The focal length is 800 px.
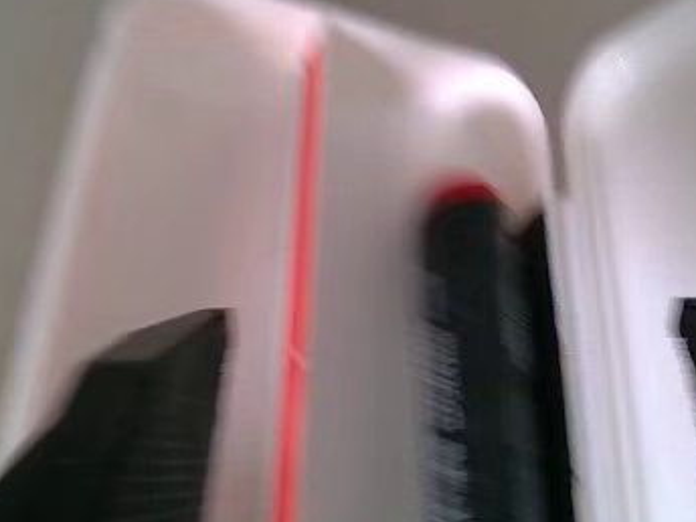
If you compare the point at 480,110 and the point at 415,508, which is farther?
the point at 480,110

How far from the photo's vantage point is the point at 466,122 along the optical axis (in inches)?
6.76

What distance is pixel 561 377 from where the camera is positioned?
13.9cm

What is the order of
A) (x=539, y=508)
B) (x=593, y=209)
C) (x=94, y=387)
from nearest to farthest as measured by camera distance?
(x=94, y=387)
(x=539, y=508)
(x=593, y=209)

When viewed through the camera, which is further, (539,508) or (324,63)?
(324,63)

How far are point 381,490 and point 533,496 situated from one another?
2.5 centimetres

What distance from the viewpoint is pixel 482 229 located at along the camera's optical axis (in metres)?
0.150

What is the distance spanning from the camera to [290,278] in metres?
0.143

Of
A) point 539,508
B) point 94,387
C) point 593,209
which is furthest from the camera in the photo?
point 593,209

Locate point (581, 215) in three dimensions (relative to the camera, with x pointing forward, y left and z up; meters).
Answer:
(0.154, -0.046, 0.009)

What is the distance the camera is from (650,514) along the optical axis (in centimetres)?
12.7

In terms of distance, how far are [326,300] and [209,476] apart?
0.054 metres

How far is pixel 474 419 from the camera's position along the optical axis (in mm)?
132

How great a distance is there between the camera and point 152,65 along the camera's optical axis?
145 millimetres

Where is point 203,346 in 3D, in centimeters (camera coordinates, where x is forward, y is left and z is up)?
(9.6, 1.7, -1.0)

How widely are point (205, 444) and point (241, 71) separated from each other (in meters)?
0.088

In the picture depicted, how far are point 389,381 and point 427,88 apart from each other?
0.064 meters

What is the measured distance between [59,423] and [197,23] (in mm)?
100

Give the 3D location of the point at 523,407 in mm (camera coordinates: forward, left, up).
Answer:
(134, -30, -25)

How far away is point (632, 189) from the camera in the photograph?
5.92 inches

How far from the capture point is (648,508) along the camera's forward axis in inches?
5.00
